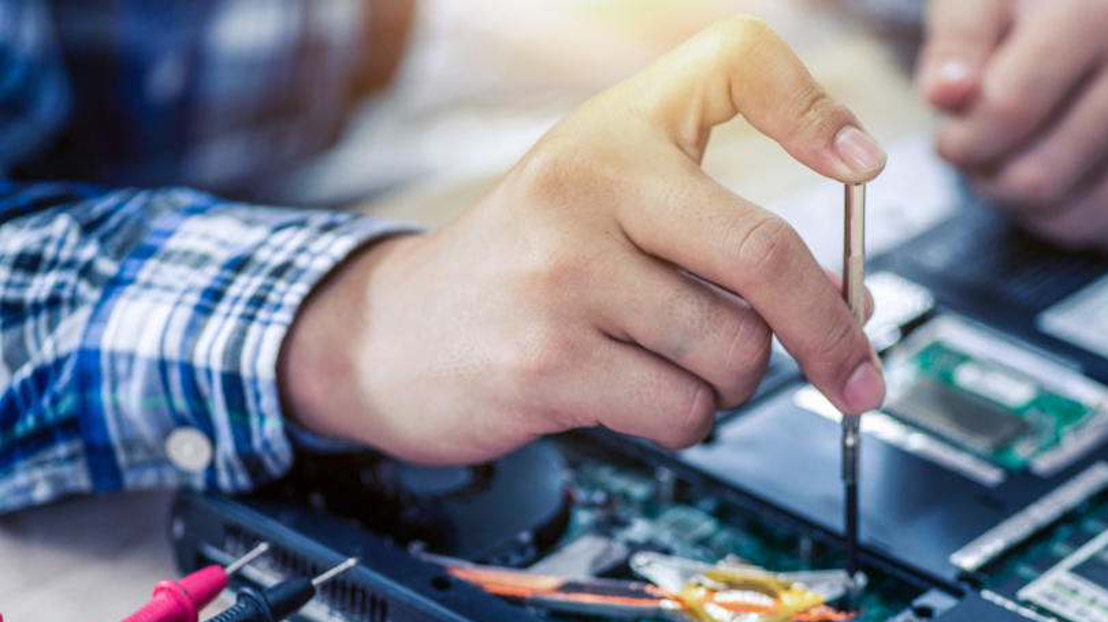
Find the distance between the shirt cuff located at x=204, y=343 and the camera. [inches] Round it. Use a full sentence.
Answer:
The range from the camera to the shirt cuff located at x=204, y=343 is 25 inches.
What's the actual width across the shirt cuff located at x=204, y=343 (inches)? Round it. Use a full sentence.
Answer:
Side to side, the width of the shirt cuff located at x=204, y=343 is about 3 inches.
